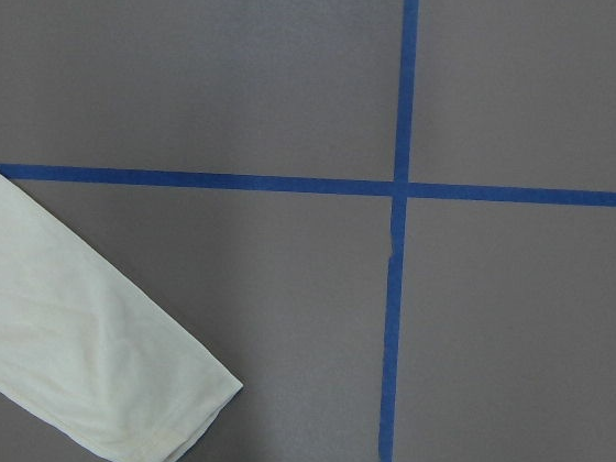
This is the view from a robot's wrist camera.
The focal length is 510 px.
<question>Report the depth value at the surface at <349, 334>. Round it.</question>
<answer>0.35 metres.</answer>
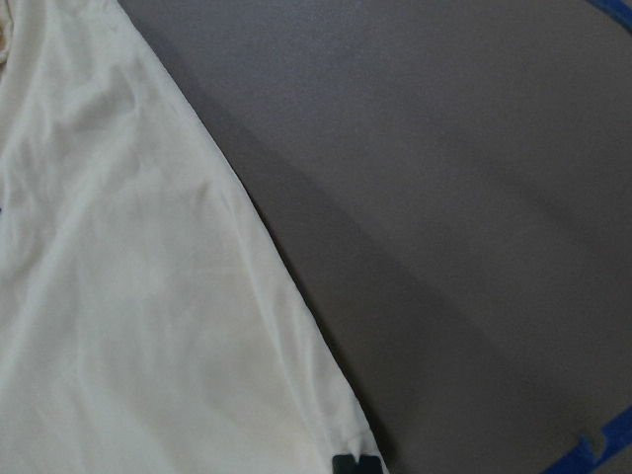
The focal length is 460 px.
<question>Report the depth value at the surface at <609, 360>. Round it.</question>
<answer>0.18 metres.</answer>
